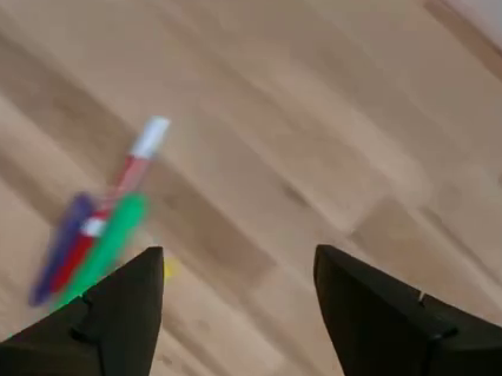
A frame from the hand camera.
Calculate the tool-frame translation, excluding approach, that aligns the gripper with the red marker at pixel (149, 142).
0.048 m to the left and 0.001 m up.
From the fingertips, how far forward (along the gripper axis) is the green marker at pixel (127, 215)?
0.133 m.
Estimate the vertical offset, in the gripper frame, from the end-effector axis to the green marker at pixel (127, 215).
0.043 m down.
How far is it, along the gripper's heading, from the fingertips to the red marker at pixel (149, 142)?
0.151 m.
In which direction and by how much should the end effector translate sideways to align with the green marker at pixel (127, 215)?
0.062 m to the left.
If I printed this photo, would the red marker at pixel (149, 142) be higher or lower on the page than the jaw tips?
Higher.
